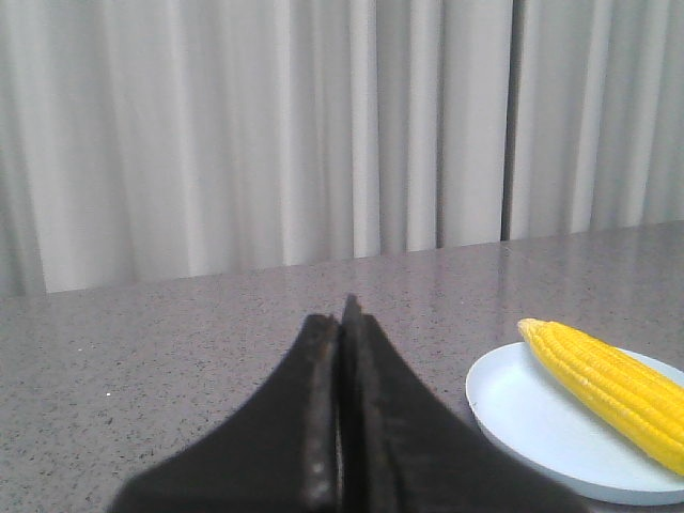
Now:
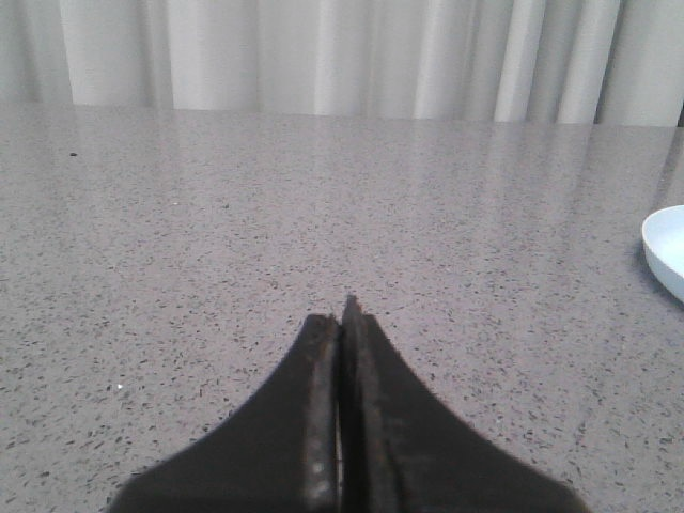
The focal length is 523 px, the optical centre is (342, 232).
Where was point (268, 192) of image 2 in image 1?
[151, 393]
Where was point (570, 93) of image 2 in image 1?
[412, 226]
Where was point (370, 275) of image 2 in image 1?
hidden
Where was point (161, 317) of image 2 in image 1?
out of view
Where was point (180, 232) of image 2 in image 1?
[66, 466]
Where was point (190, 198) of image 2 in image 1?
[73, 417]
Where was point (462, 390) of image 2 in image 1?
out of view
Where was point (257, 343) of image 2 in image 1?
out of view
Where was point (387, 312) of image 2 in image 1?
out of view
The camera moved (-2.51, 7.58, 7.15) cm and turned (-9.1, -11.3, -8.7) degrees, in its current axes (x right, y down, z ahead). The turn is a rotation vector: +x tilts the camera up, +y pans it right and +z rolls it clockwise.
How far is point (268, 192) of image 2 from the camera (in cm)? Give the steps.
Same point in image 1: (151, 393)
Lens distortion: small
Corrected for the turn = (151, 393) rotated by (9.1, 11.3, 8.7) degrees = (251, 279)
Parallax in y = 279 - 192 = 87 px
Pixels from centre = 279 - 232 = 47 px
Depth = (focal length * move down - pixels from centre * move ahead) / parallax = (523 * 7.58 - 47 * 7.15) / 87 = (3964.34 - 336.05) / 87 = 3628.29 / 87 = 41.7 cm
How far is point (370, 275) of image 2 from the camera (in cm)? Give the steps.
Same point in image 1: hidden, so can't triangulate
Depth by eye: about 30.8 cm
